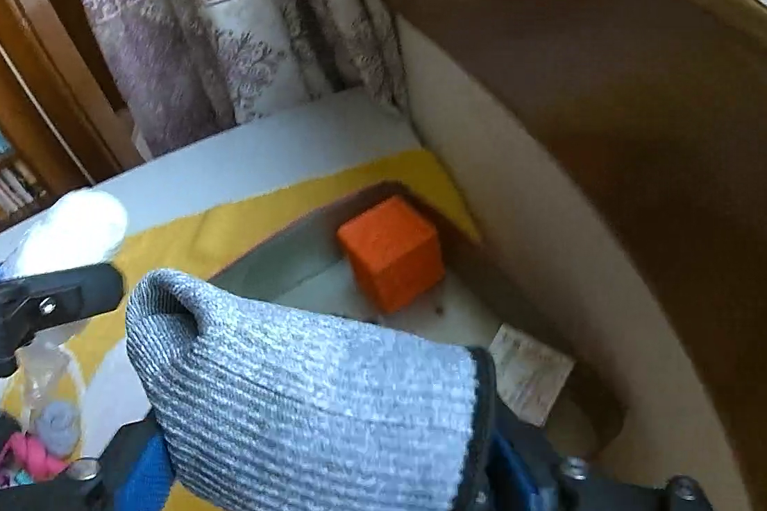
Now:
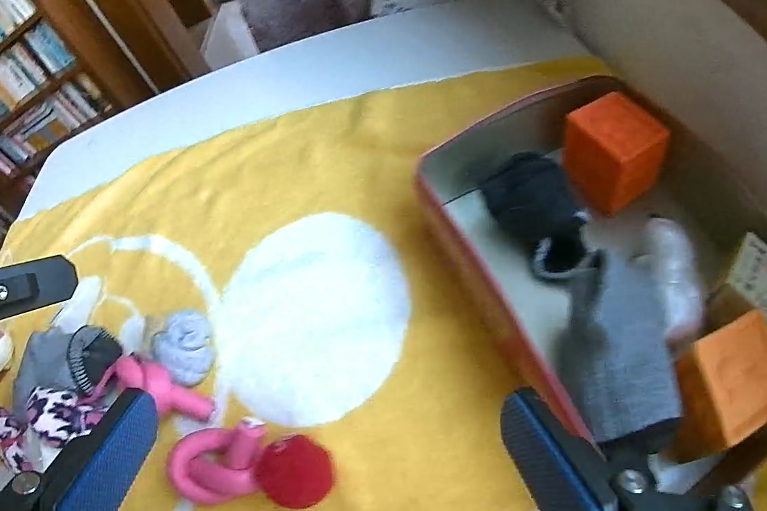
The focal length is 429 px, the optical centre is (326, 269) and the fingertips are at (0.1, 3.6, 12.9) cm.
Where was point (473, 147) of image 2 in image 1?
[279, 256]
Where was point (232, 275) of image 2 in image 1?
[96, 369]
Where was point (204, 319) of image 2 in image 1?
[71, 406]
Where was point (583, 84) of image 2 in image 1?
[364, 193]
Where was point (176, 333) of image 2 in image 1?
[48, 418]
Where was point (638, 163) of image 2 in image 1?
[403, 265]
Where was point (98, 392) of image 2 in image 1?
[1, 459]
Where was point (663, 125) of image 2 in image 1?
[432, 225]
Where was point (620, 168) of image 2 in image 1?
[377, 275]
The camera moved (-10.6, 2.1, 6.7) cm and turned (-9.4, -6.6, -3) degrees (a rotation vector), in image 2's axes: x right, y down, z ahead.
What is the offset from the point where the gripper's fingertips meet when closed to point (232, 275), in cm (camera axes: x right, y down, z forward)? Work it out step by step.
Same point in image 1: (96, 369)
Lens distortion: too large to triangulate
Depth by eye ~ 31.9 cm
Right of the camera = (x - centre x) * depth / focal length = (232 - 326) * 31.9 / 429 = -7.0 cm
Down from the camera = (y - centre y) * depth / focal length = (275 - 269) * 31.9 / 429 = 0.4 cm
From the fingertips = (right, down, depth) - fingertips = (-7.0, 0.4, 31.9) - (0.1, 3.6, 12.9) = (-7.1, -3.2, 19.0) cm
Between the fingers? no
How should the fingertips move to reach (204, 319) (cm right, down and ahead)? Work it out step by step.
Same point in image 1: (71, 406)
Lens distortion: too large to triangulate
Depth by eye ~ 28.9 cm
Right of the camera ~ -8.5 cm
Down from the camera ~ 3.4 cm
From the fingertips = (right, down, depth) - fingertips = (-8.5, 3.4, 28.9) - (0.1, 3.6, 12.9) = (-8.6, -0.2, 16.0) cm
Between the fingers? no
